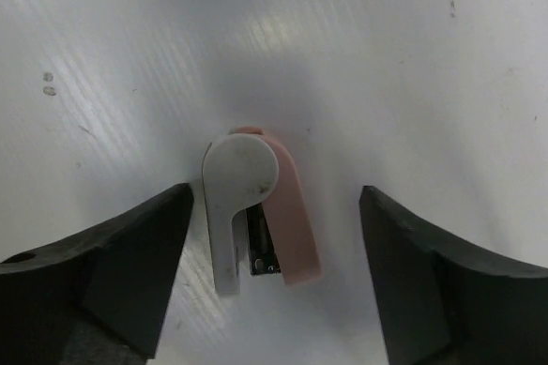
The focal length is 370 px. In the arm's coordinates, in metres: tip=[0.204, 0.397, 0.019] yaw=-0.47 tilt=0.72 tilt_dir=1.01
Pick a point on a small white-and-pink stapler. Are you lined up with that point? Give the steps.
Small white-and-pink stapler: at (257, 219)
Spot straight below the gripper: (273, 194)
Offset right in the image ~ -0.006 m
Offset up in the image ~ -0.004 m
Image right, in the arm's axes = (cos(yaw), sin(yaw)) = (cos(-0.47), sin(-0.47)) = (0.892, -0.453)
Image up, in the arm's axes = (-sin(yaw), cos(yaw)) = (0.453, 0.892)
Move = offset right * image right + offset up * image up = -0.006 * (0.892, -0.453) + (-0.004) * (0.453, 0.892) = (-0.007, -0.001) m
New position = tip + move = (0.204, 0.397) + (-0.007, -0.001) = (0.197, 0.396) m
Length of the move = sqrt((-0.007)**2 + (-0.001)**2) = 0.007 m
Lined up (within 0.02 m)? 0.007 < 0.02, so yes
